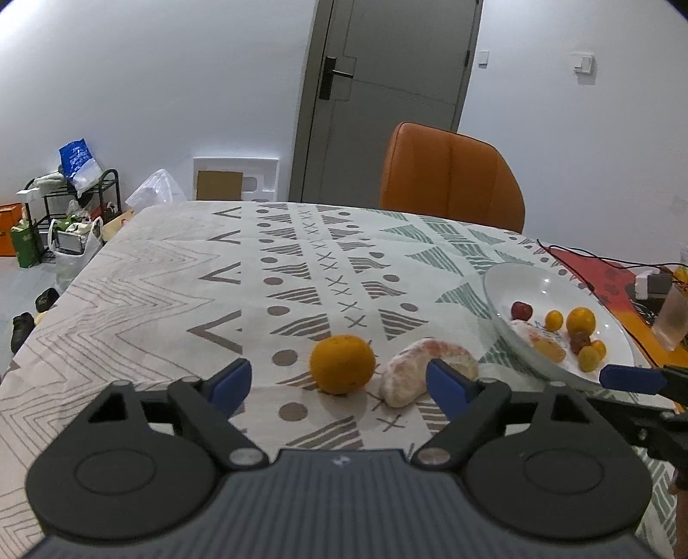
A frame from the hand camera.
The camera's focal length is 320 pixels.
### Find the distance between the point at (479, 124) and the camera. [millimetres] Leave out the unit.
1401

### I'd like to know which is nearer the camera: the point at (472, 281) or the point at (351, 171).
point at (472, 281)

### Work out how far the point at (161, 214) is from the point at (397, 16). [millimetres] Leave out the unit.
1616

